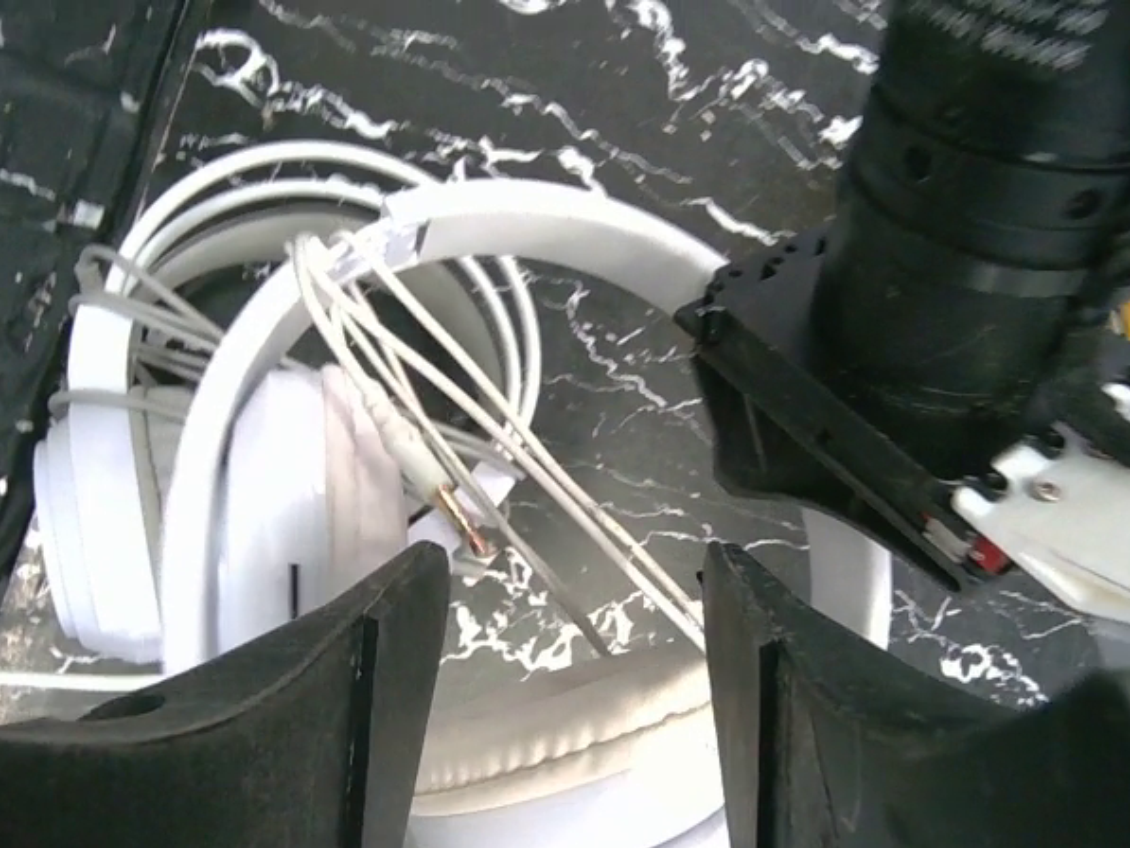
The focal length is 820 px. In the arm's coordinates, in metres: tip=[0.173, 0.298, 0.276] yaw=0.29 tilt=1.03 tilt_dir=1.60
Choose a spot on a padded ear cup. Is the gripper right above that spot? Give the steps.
Padded ear cup: at (570, 765)
Where the gripper would land: (369, 554)
Error right in the picture ≈ 0.013 m
Error up in the picture ≈ -0.045 m
Picture right, in the arm's axes = (cos(yaw), sin(yaw)) = (cos(0.29), sin(0.29)) = (0.958, 0.286)
Picture up, in the arm's axes = (-sin(yaw), cos(yaw)) = (-0.286, 0.958)
Move = error right × picture right + error up × picture up = 0.013 × (0.958, 0.286) + (-0.045) × (-0.286, 0.958) = (0.025, -0.039) m
Target = tip + move = (0.173, 0.298) + (0.025, -0.039) = (0.198, 0.259) m
Distance to move = √(0.025² + (-0.039)²) = 0.046 m
Lined up (within 0.02 m)? 0.046 ≥ 0.02, so no
